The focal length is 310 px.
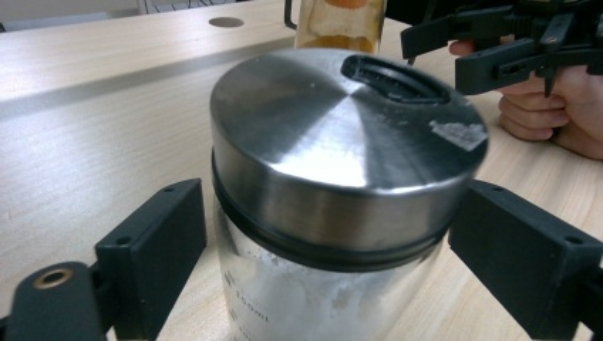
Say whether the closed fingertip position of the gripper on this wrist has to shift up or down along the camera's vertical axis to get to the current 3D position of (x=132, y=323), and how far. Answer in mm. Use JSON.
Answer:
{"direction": "down", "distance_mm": 25}

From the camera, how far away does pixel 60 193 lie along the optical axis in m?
0.179

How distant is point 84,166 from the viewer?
19.7 cm

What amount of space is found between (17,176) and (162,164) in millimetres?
82

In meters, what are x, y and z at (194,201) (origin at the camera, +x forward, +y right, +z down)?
(0.084, -0.029, 0.008)

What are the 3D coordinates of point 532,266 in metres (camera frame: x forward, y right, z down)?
(0.066, 0.050, 0.021)

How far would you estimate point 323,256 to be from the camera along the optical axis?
0.062m

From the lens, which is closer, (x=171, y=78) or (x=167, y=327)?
(x=167, y=327)

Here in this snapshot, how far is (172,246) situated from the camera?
0.239 ft

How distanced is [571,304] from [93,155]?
246 millimetres

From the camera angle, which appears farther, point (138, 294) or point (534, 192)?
point (534, 192)

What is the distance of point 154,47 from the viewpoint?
355mm

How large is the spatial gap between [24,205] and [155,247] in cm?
16.1

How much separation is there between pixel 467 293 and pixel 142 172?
0.202 metres

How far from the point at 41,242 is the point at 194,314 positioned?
0.295 feet

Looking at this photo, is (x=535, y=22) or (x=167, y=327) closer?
(x=167, y=327)

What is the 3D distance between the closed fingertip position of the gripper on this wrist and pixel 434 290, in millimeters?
90

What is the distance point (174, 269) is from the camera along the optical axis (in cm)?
7.4

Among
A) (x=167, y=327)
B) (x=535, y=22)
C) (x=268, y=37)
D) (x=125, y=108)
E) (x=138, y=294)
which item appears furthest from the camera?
(x=268, y=37)

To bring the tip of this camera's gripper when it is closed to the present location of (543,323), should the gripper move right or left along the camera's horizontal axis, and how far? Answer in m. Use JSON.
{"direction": "right", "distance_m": 0.041}

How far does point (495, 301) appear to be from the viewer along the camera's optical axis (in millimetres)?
153

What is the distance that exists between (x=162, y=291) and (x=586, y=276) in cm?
8.8

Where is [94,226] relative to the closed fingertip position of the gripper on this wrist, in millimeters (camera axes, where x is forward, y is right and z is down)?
(52, -121, 24)

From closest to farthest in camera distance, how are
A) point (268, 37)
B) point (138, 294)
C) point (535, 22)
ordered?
point (138, 294) → point (535, 22) → point (268, 37)

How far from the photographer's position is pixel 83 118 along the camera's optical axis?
0.237 m

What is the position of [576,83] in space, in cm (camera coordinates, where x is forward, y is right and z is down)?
(20.9, 18.9, -6.0)

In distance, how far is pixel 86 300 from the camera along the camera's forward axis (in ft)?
0.162
